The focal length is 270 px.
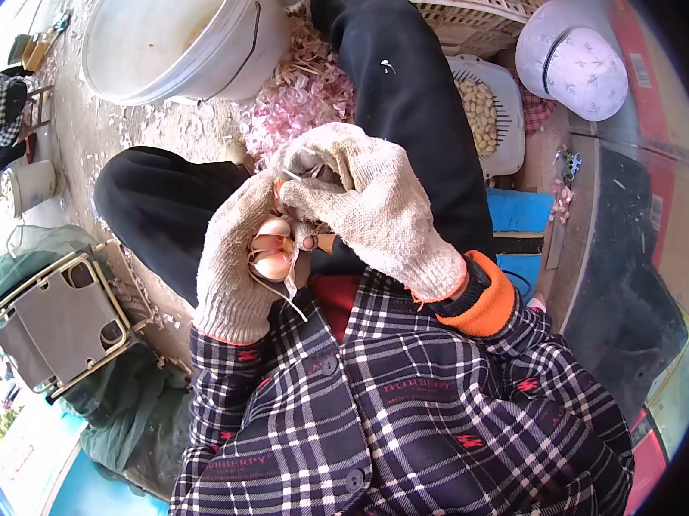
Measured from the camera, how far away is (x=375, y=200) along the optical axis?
0.155 meters

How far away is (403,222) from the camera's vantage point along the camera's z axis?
160mm

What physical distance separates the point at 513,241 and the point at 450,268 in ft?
1.304

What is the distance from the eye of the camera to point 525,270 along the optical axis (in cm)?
48.2

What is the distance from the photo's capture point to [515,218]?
1.443ft

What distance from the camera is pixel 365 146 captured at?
0.149m

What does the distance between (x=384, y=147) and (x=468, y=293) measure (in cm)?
12.2

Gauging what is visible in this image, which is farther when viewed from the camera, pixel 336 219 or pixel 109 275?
pixel 109 275

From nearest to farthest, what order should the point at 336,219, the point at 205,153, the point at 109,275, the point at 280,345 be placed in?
the point at 336,219 → the point at 280,345 → the point at 205,153 → the point at 109,275

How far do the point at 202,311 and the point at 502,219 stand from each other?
506 millimetres

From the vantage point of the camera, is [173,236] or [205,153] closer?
[173,236]

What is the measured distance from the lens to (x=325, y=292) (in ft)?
0.821

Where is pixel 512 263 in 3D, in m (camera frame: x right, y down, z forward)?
(0.357, 0.010, 0.479)

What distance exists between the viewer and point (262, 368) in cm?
23.5

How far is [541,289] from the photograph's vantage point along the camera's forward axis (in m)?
0.599

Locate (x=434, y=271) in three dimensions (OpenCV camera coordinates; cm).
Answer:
(6.2, 0.9, 17.6)

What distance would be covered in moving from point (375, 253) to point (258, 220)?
8.6cm

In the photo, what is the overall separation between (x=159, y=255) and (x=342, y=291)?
0.709 ft

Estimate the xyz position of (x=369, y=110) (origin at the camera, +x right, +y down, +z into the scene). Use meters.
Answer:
(0.029, -0.156, 0.249)

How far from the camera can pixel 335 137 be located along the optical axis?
149 millimetres

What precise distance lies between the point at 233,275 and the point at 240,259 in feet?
0.042

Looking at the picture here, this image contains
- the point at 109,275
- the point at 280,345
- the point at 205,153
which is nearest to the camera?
the point at 280,345
